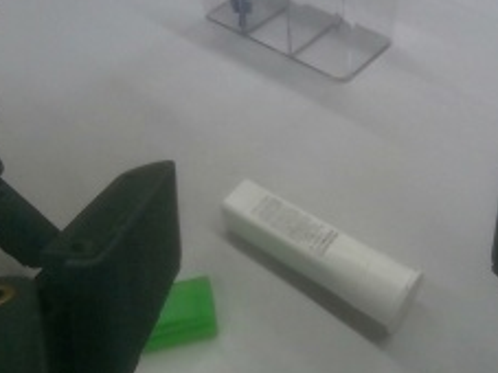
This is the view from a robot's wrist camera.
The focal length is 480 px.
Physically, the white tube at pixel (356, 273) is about 8.8 centimeters in length.
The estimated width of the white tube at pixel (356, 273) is 2.3 centimeters.
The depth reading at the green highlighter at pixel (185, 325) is 18.2 centimeters.
